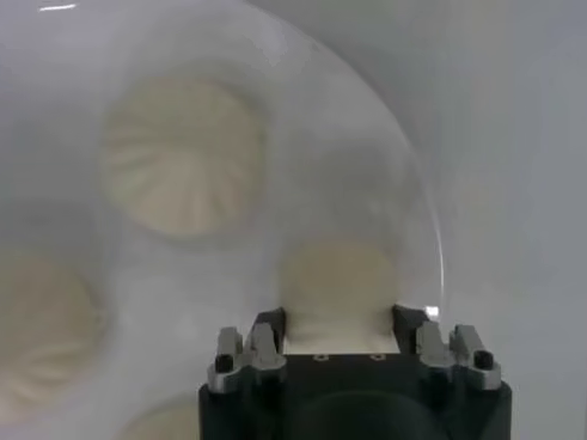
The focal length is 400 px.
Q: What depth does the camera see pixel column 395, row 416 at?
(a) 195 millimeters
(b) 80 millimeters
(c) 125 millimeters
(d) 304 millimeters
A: (c) 125 millimeters
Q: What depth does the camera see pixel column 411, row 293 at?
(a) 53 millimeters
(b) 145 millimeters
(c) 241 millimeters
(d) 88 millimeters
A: (c) 241 millimeters
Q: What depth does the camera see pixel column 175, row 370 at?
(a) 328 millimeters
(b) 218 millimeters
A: (b) 218 millimeters
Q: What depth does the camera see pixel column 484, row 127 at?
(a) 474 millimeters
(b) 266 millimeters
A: (b) 266 millimeters
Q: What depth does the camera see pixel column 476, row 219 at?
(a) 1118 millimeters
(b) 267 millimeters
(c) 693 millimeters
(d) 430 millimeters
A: (b) 267 millimeters
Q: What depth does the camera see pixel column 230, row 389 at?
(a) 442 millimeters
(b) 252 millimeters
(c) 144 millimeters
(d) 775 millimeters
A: (c) 144 millimeters
